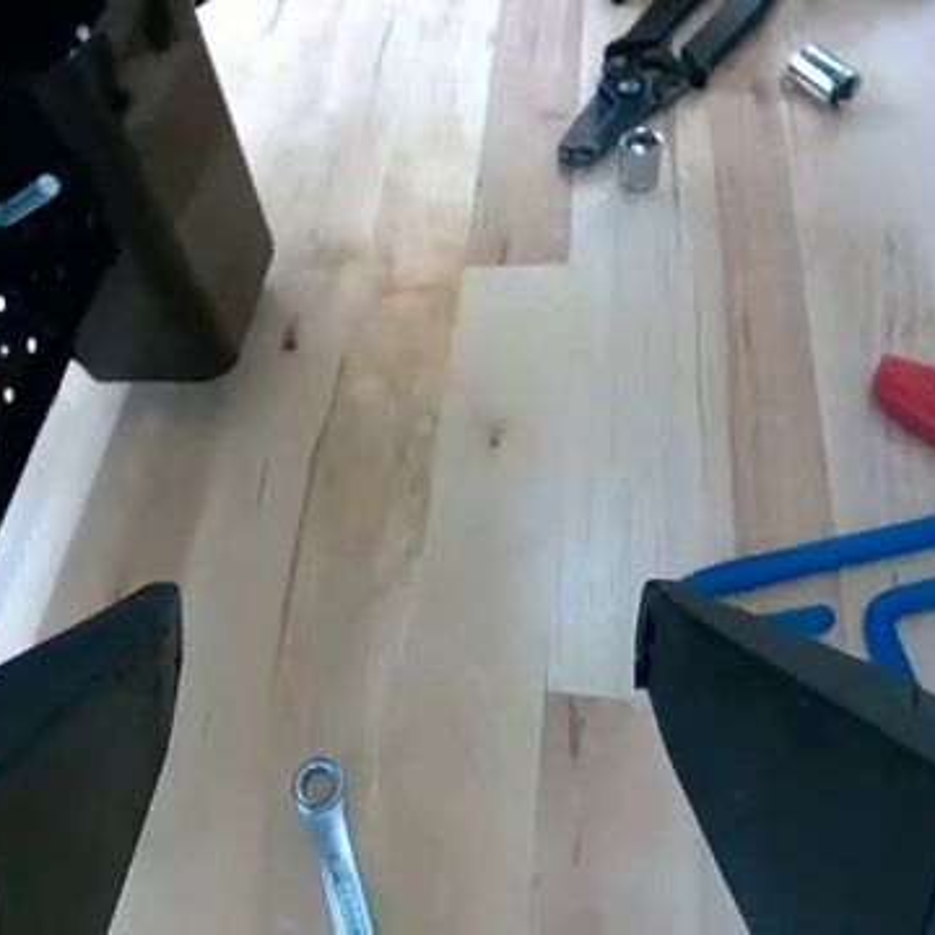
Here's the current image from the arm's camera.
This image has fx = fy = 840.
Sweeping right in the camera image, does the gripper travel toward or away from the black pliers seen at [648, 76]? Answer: Toward.
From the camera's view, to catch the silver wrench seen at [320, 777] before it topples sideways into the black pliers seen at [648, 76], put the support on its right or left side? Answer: Right.
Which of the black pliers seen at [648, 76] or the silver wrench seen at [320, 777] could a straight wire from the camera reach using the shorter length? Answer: The silver wrench.
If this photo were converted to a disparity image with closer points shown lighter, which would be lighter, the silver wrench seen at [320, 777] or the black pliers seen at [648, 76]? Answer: The silver wrench.
